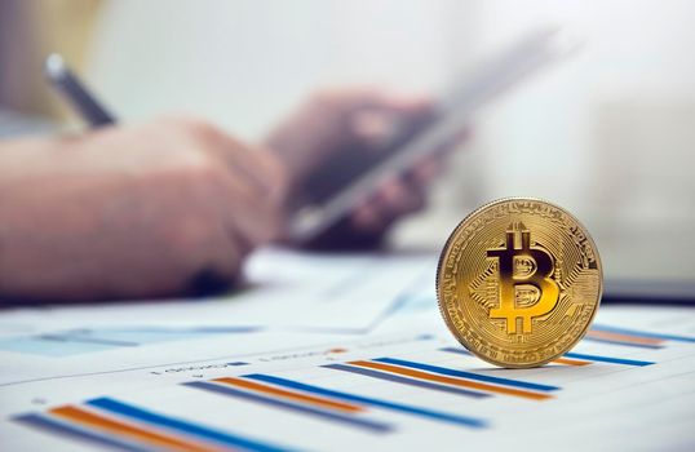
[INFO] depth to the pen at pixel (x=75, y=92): 77.1 cm.
